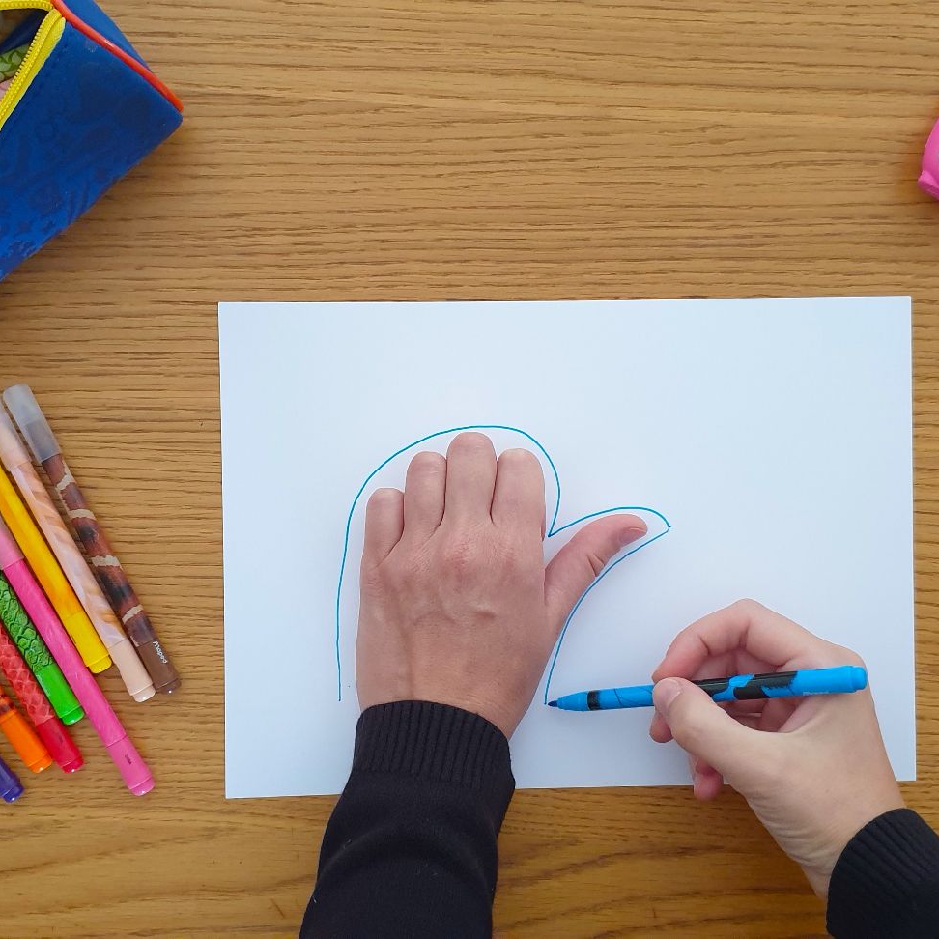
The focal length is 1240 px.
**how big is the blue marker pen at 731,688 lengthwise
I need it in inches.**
5.0

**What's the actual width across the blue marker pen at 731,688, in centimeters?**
0.9

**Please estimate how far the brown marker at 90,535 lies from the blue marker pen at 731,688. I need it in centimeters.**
28.0

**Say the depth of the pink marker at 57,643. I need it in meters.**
0.540

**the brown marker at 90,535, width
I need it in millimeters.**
11

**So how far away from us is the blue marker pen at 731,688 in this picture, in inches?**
20.2

